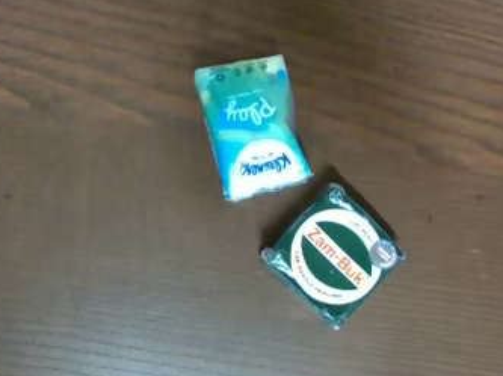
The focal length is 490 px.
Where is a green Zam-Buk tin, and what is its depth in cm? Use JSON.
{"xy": [336, 254], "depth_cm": 29.0}
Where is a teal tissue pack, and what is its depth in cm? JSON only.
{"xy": [245, 86], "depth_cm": 27.4}
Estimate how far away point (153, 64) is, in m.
0.30
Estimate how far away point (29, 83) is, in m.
0.29
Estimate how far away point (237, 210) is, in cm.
30.7
